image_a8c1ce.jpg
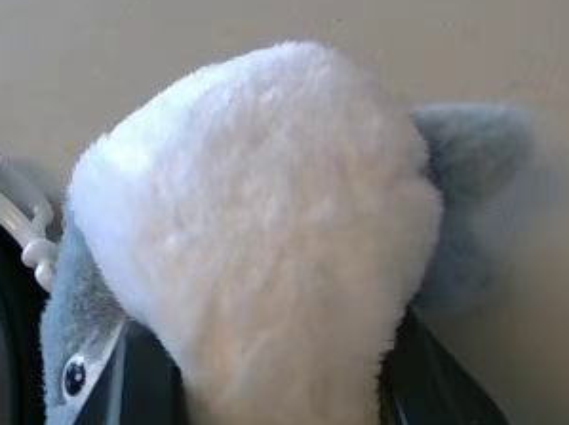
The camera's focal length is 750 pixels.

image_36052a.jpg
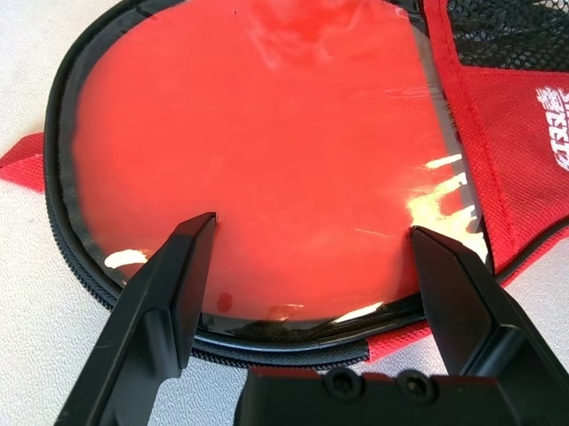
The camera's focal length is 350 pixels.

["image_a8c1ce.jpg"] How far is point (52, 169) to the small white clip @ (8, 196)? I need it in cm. 1.3 cm
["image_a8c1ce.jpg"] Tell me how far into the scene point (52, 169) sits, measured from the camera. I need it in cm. 18.8 cm
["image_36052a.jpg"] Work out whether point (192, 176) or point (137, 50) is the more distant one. Point (137, 50)
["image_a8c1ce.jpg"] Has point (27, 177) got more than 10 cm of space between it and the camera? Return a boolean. True
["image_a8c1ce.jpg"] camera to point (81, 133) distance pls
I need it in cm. 18.9 cm
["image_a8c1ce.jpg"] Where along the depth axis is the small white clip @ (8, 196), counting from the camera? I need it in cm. 18.2 cm
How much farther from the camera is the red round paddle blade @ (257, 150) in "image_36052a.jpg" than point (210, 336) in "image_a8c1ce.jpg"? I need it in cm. 3.6 cm
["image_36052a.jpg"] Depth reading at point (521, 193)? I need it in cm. 12.9 cm
